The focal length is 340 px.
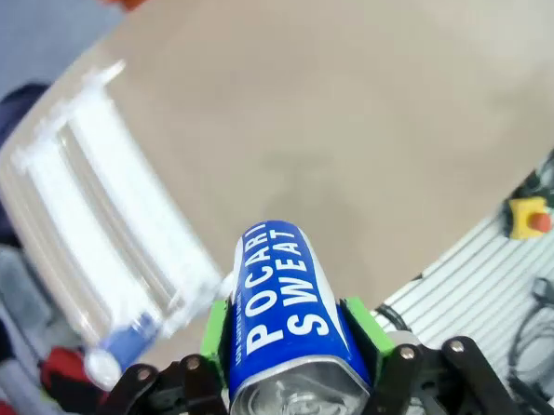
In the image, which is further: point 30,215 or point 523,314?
point 523,314

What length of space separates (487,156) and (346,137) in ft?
0.74

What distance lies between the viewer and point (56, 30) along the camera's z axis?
1.25 metres

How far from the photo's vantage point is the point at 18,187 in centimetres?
46.8

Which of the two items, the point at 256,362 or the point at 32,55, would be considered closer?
the point at 256,362

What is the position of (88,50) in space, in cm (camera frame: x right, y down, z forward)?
(-30.7, -25.9, 45.1)

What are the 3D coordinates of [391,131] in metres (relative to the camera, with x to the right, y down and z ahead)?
(0.159, -0.107, 0.445)

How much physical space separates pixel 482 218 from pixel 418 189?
119 millimetres

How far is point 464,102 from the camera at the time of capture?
437 millimetres

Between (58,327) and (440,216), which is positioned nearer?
(440,216)

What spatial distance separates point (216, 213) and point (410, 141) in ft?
0.95

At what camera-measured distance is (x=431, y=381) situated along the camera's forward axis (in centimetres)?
9.2

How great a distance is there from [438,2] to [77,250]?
27.53 inches

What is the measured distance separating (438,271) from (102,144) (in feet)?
2.05

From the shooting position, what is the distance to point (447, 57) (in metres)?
0.43

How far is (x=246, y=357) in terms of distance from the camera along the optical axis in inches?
4.01

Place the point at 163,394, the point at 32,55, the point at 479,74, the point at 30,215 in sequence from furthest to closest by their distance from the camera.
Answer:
1. the point at 32,55
2. the point at 30,215
3. the point at 479,74
4. the point at 163,394

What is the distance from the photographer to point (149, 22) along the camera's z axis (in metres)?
0.45

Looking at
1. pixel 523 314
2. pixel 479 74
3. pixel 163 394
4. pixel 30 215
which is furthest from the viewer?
pixel 523 314

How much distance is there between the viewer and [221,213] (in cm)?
45.9

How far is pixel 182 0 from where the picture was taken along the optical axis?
0.44 meters

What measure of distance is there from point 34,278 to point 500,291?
1935mm

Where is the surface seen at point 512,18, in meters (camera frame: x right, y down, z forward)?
(0.414, -0.342, 0.423)
